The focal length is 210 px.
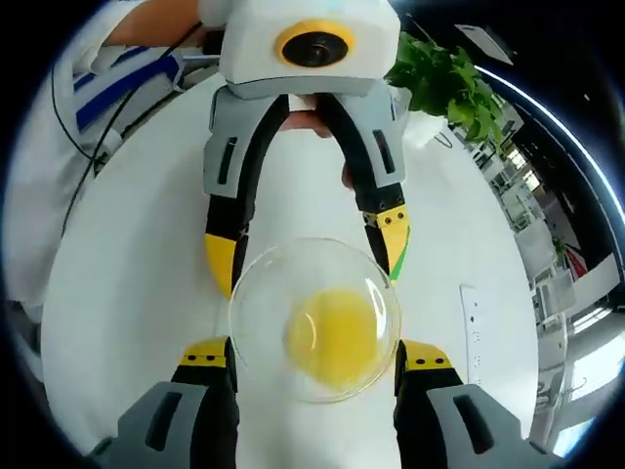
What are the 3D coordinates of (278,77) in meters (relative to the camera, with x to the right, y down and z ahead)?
(-0.018, -0.069, 0.065)

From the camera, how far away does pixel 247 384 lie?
0.426 ft

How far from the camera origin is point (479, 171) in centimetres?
76.1

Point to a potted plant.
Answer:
(444, 79)

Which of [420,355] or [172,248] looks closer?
[420,355]

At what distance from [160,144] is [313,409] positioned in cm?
36.6

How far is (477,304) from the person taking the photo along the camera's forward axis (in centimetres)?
27.6

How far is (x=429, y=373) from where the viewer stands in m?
0.067

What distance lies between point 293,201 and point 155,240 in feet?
0.521

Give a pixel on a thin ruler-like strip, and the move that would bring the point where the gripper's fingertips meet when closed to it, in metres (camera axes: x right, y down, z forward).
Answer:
(473, 326), offset (0.234, 0.083, 0.121)

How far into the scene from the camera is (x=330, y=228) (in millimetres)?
237

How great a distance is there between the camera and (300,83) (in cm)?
7.1

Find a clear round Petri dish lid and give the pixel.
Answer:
(263, 303)

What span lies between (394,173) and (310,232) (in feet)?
0.430

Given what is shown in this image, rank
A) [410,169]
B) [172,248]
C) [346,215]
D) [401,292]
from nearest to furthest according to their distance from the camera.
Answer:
[172,248]
[401,292]
[346,215]
[410,169]

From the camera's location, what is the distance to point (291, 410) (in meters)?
0.129

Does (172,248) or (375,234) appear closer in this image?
(375,234)

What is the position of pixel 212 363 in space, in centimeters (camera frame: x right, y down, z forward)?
(-4.8, 5.3, 6.9)

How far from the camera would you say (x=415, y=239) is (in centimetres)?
28.5
